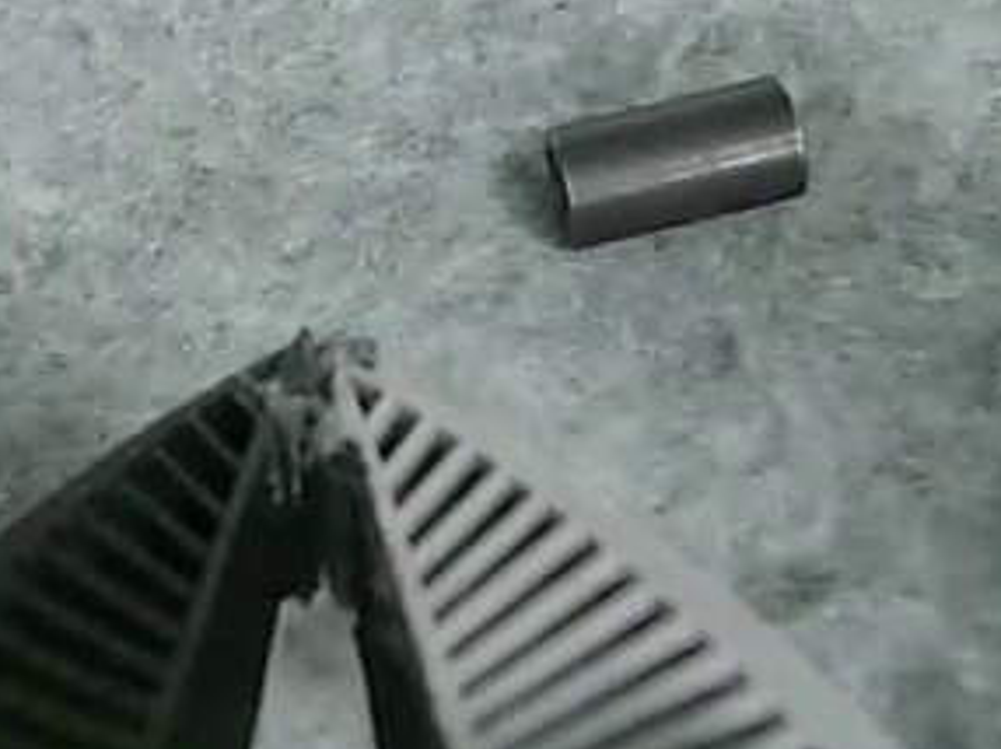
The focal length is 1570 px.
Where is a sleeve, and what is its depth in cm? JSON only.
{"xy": [677, 159], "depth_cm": 21.7}
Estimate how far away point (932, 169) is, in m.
0.226
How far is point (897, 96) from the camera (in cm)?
23.3
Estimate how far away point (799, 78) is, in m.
0.237
